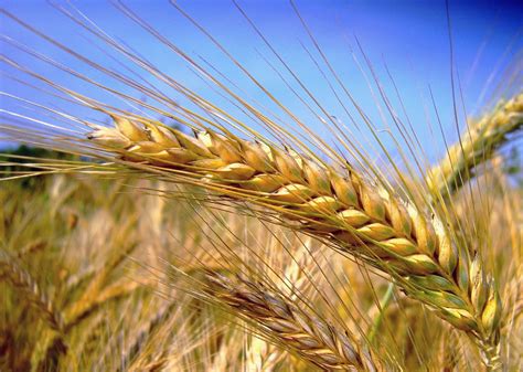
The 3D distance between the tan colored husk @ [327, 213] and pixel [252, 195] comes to 15 mm.
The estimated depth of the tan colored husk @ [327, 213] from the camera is 187 mm.
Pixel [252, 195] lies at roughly 184 mm from the camera.
